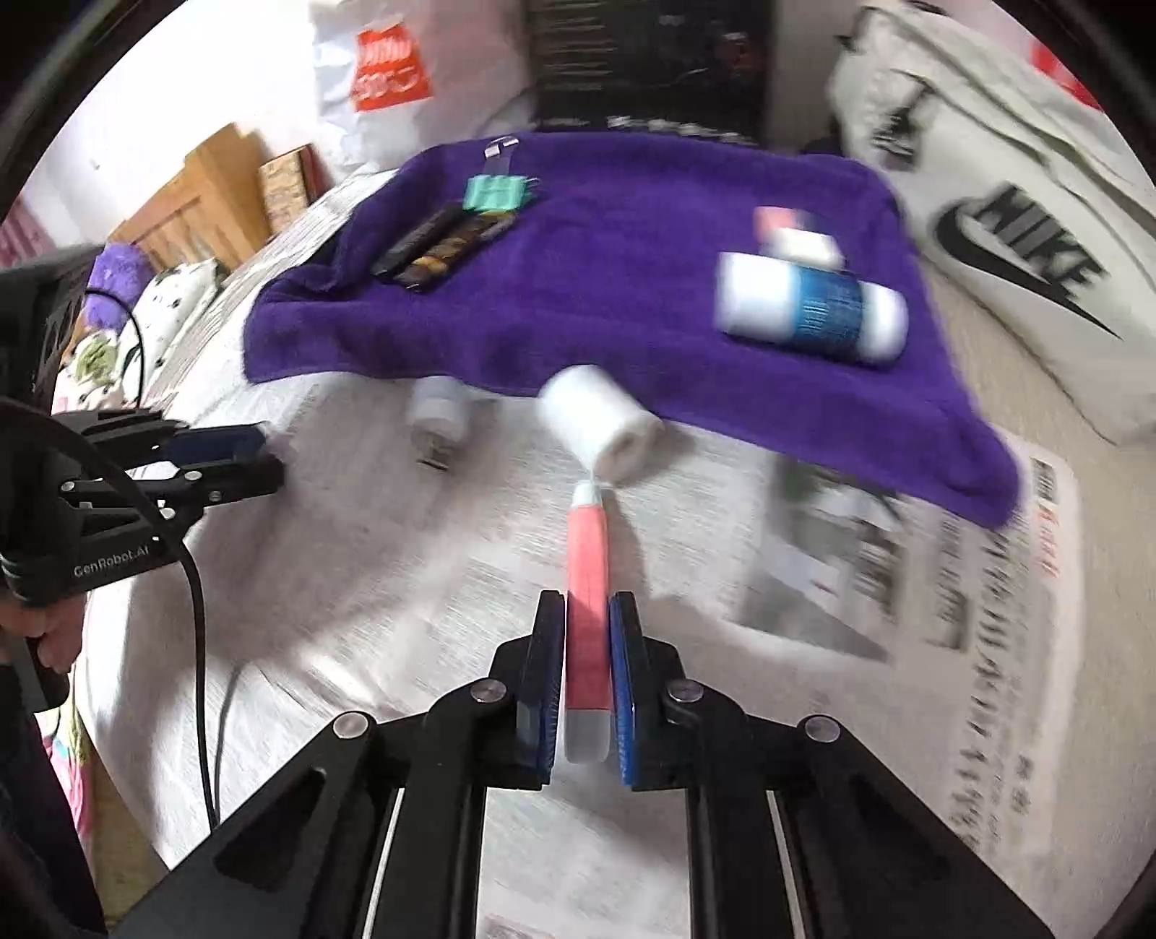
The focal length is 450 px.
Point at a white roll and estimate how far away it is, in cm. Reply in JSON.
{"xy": [607, 432], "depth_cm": 12.9}
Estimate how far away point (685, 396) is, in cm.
14.9
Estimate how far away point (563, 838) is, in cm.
10.1
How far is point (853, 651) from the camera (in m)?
0.12
